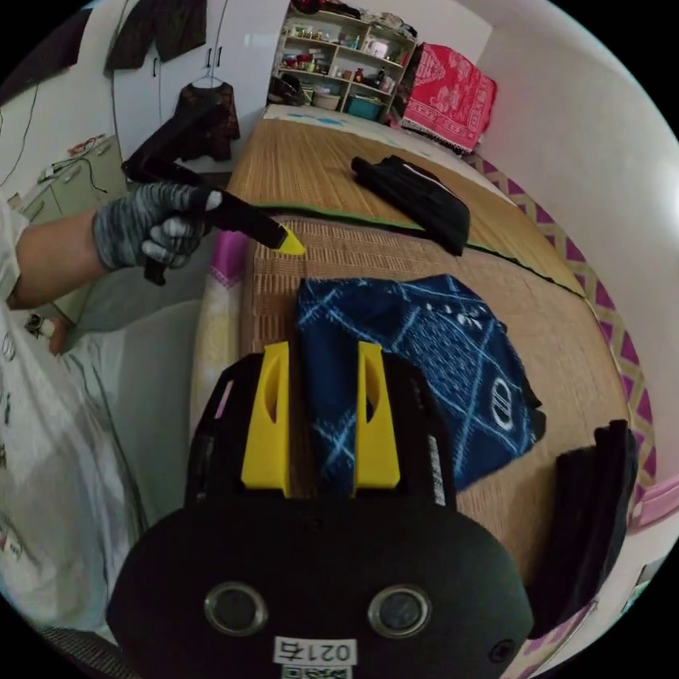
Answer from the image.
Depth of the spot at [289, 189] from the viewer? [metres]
The camera is 0.41 m from the spot at [289, 189].
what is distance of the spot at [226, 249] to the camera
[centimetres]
About 31 cm.
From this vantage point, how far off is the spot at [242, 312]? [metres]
It's 0.28 m away.
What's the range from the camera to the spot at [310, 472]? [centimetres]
20 cm.
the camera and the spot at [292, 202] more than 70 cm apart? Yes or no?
no
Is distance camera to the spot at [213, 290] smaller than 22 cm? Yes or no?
no
